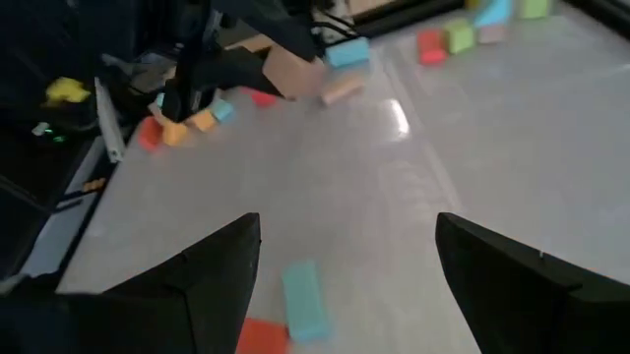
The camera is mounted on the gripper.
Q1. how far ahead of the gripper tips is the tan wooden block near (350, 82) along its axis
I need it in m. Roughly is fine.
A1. Approximately 0.37 m.

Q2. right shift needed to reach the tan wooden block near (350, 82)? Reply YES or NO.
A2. YES

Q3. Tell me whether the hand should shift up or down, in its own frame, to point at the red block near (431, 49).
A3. It's up in the gripper's frame.

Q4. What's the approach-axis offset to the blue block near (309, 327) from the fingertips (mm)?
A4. Approx. 101 mm.

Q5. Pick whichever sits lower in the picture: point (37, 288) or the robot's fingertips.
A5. Point (37, 288) is lower in the picture.

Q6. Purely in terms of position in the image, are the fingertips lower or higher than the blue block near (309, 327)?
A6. The fingertips are higher in the image.

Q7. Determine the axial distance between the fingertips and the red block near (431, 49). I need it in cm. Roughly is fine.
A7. Approx. 37 cm.

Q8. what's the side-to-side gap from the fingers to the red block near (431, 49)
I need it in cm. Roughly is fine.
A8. Should be 15 cm to the right.

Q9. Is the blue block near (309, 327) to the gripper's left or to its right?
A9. Pretty sure it's left.

